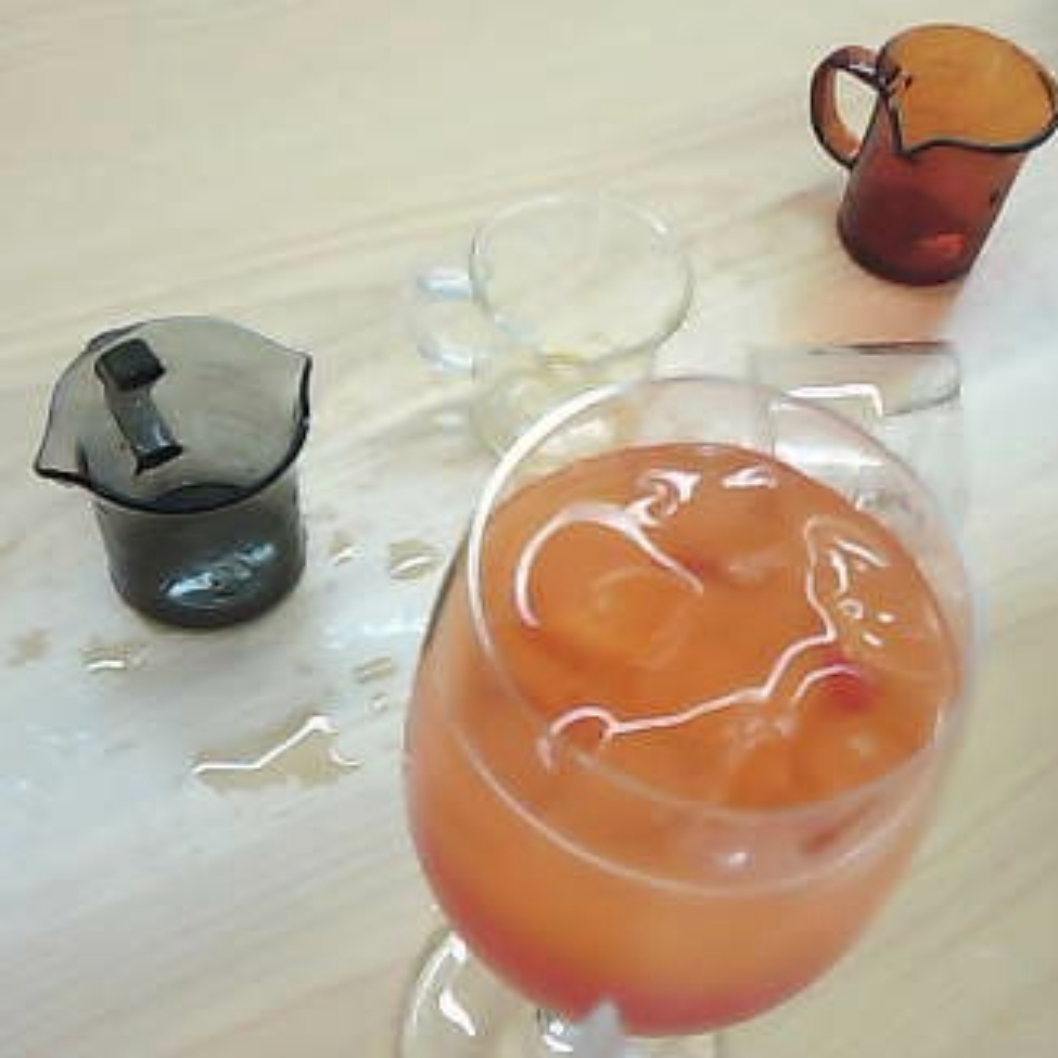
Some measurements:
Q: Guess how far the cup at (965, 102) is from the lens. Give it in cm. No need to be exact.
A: 47 centimeters
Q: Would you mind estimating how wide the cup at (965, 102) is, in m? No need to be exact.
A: 0.06 meters
